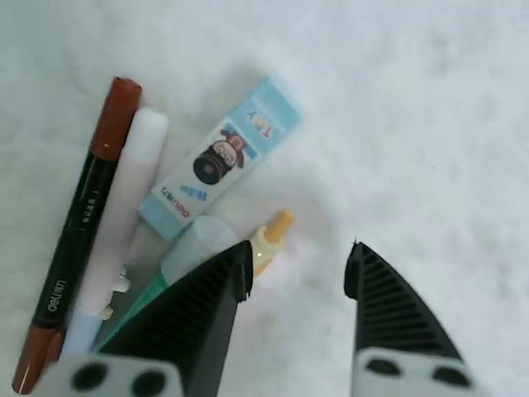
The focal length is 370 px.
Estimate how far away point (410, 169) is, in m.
0.139
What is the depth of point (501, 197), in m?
0.140
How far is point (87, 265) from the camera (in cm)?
15.1
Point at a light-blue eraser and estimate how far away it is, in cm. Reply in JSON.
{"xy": [219, 158], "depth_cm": 13.7}
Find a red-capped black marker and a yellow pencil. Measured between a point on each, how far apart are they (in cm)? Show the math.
Red-capped black marker: pixel (83, 224), depth: about 14.4 cm
Yellow pencil: pixel (273, 236), depth: about 14.8 cm
Offset in the image plane: about 7.3 cm
Depth offset = 14.8 - 14.4 = 0.4 cm
Straight-line distance = sqrt(offset in the image plane^2 + depth offset^2) = sqrt(7.3^2 + 0.4^2) = 7.3 cm
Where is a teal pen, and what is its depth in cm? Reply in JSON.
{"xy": [178, 257], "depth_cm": 14.7}
